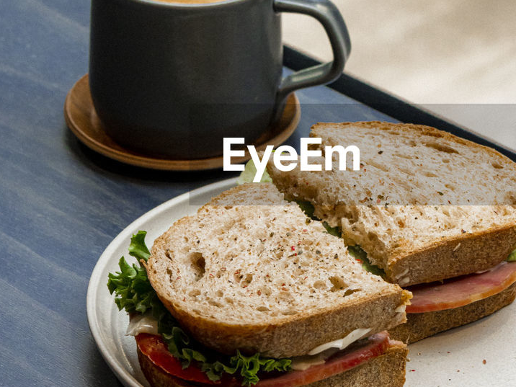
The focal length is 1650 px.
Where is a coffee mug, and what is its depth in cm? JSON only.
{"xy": [196, 38], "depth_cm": 72.7}
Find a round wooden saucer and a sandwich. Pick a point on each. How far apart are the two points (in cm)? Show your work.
Round wooden saucer: pixel (112, 150), depth ≈ 77.3 cm
Sandwich: pixel (260, 316), depth ≈ 63.2 cm
Difference across the image ≈ 9.6 cm
Depth difference = 77.3 - 63.2 = 14.1 cm
Total distance = √(difference across the image² + depth difference²) = √(9.6² + 14.1²) = 17.1 cm
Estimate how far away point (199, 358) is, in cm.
62.7
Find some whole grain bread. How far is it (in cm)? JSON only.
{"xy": [419, 199], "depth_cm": 71.6}
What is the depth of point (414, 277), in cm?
69.1
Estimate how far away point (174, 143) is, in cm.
76.1
